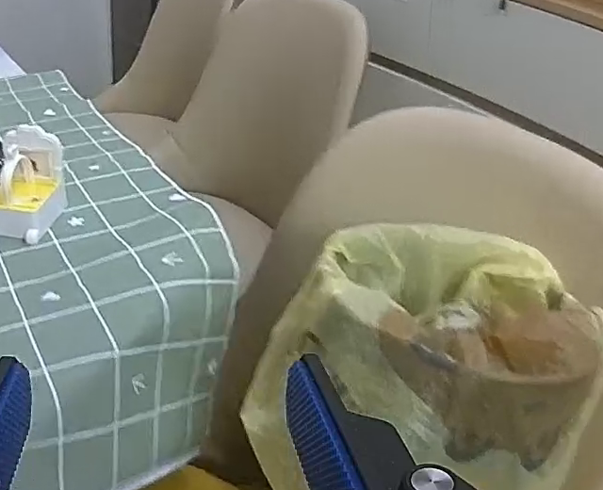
the yellow trash bag located at x=430, y=354 z-depth: 302 millimeters
viewer distance to the beige chair located at x=514, y=194: 466 millimeters
the surface at x=574, y=247 depth from viewpoint: 435 millimeters
the surface at x=404, y=141 observed depth: 505 millimeters
the surface at x=229, y=271 depth: 476 millimeters
depth of the surface at x=344, y=268: 410 millimeters
